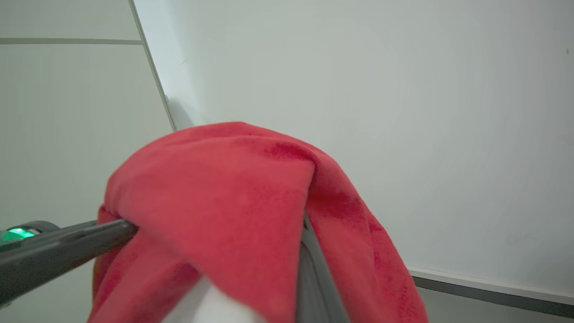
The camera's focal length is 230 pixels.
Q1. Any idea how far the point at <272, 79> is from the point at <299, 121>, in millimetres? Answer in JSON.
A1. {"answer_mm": 150}

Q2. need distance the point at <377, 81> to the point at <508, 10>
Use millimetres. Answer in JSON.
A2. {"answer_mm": 246}

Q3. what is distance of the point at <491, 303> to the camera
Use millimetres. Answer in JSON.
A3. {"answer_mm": 532}

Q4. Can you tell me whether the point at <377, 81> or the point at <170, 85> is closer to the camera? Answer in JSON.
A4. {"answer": "point at <377, 81>"}

